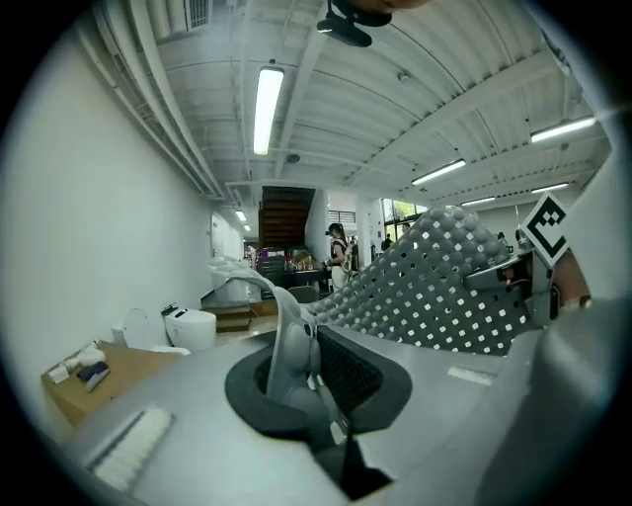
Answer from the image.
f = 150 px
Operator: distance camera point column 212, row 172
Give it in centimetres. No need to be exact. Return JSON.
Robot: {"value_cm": 209}
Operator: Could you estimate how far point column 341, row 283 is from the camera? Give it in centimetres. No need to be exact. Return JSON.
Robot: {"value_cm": 224}
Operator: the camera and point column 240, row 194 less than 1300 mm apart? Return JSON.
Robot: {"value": false}
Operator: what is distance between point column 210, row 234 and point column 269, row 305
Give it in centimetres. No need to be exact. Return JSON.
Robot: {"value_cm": 218}
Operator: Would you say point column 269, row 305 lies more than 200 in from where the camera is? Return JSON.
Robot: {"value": false}
